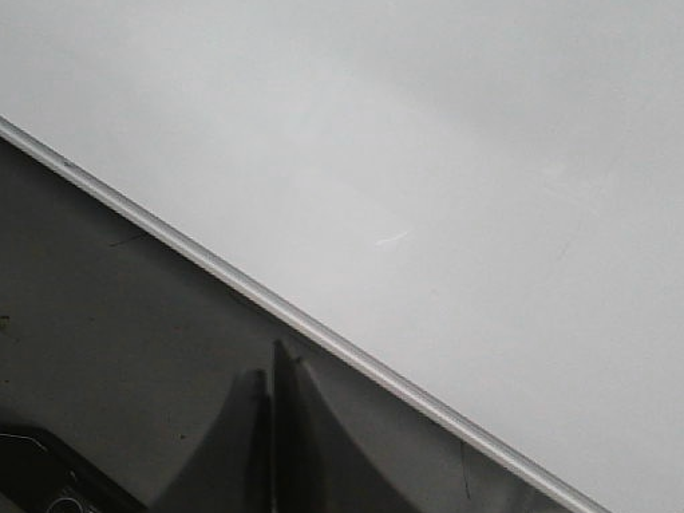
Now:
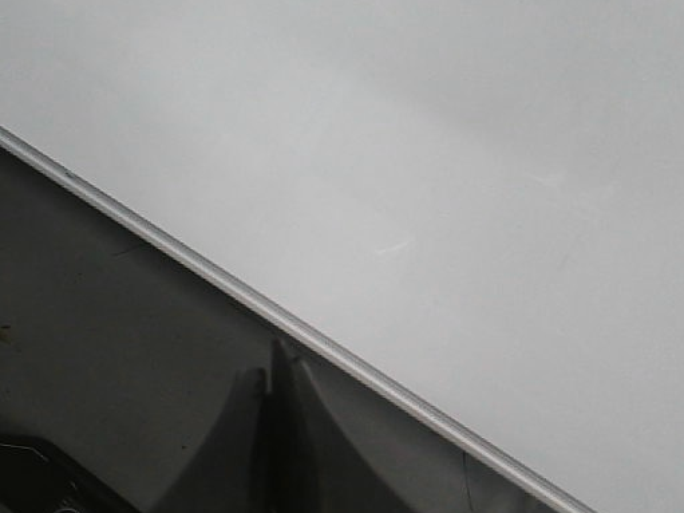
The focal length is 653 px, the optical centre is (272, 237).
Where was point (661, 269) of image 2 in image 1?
[661, 259]
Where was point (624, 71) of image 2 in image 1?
[626, 60]
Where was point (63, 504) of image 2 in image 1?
[62, 493]
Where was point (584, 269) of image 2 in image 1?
[583, 259]
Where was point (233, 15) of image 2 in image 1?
[232, 2]
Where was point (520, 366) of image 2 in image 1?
[518, 356]
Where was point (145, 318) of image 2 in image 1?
[144, 308]
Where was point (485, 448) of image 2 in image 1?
[483, 437]
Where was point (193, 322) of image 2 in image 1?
[192, 312]
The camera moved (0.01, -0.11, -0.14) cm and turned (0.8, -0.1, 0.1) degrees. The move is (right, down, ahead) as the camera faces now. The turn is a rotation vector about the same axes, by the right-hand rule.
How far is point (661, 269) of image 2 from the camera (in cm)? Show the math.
Same point in image 1: (661, 259)
Lens distortion: small
Corrected for the turn = (661, 259) rotated by (-0.8, 0.1, -0.1) degrees = (663, 267)
Shift in x = 663 - 661 = 2 px, too small to triangulate
Estimated depth ≈ 36.3 cm
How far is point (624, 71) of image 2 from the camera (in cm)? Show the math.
Same point in image 1: (626, 60)
Lens distortion: small
Corrected for the turn = (626, 60) rotated by (-0.8, 0.1, -0.1) degrees = (626, 69)
Shift in x = 626 - 624 = 2 px, too small to triangulate
Estimated depth ≈ 33.8 cm
